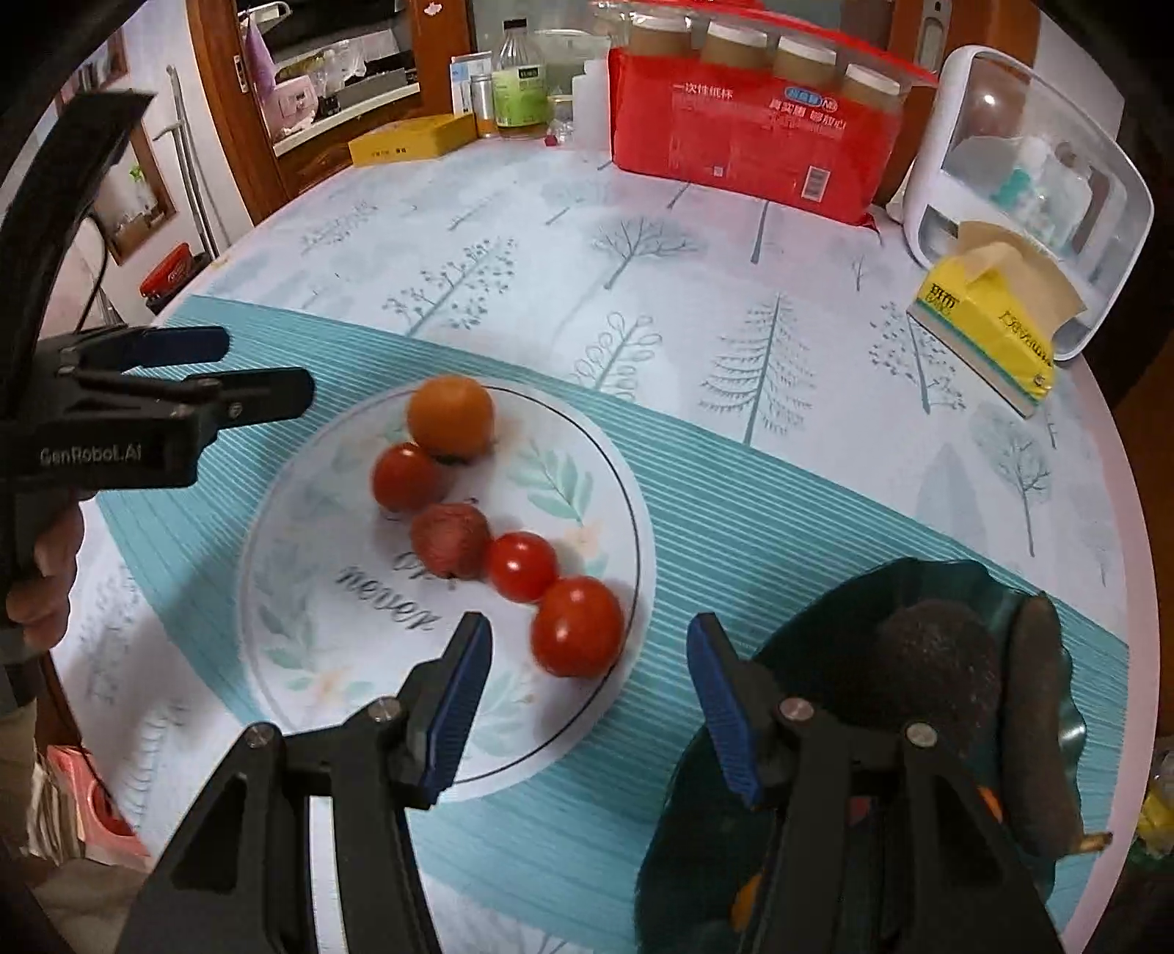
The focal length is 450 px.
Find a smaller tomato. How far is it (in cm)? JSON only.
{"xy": [519, 561], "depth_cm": 15.7}
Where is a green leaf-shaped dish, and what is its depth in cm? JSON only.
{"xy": [706, 846], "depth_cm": 11.2}
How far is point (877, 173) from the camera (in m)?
0.286
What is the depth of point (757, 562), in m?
0.179
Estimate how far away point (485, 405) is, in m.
0.189
